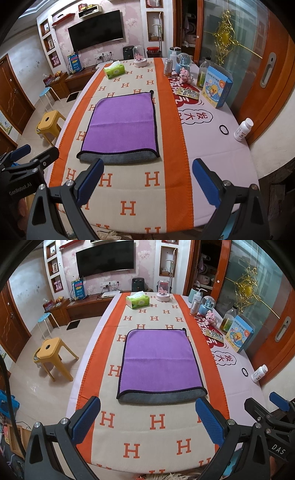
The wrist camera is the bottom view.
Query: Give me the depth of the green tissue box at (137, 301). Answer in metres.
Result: 0.642 metres or so.
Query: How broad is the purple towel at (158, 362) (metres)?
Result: My estimate is 0.298 metres.
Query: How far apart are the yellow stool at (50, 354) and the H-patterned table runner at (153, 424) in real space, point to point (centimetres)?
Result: About 114.7 centimetres, straight-line.
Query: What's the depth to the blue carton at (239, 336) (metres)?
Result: Maybe 0.437 metres.
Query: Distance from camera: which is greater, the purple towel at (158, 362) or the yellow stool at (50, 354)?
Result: I'd go with the yellow stool.
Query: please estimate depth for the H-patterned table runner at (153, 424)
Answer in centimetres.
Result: Depth: 29.6 centimetres.
